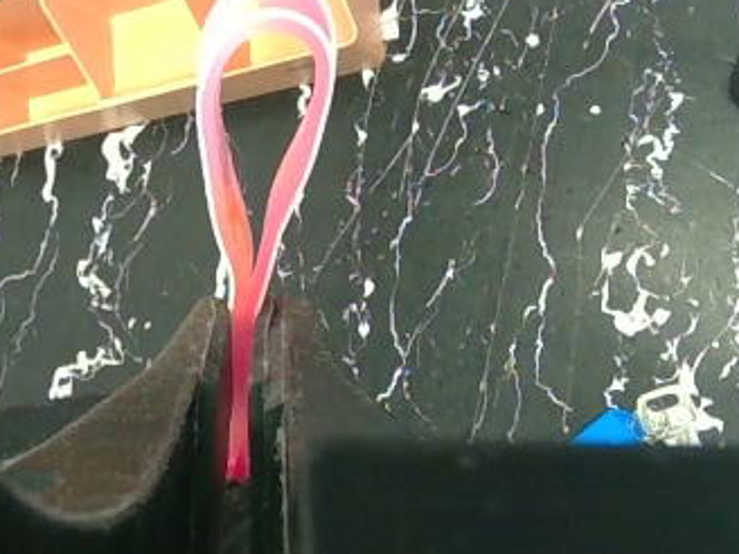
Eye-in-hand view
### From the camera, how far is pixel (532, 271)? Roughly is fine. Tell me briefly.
Looks like 448 mm.

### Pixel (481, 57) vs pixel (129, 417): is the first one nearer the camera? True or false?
False

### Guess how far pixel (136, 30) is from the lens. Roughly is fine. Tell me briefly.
512 mm or so.

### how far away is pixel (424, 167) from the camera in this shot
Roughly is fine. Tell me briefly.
I'd say 471 mm.

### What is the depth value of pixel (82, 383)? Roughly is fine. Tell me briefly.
544 mm from the camera.

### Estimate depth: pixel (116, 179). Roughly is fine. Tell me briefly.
About 543 mm from the camera.

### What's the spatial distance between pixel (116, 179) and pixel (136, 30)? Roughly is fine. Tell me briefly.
Around 94 mm.

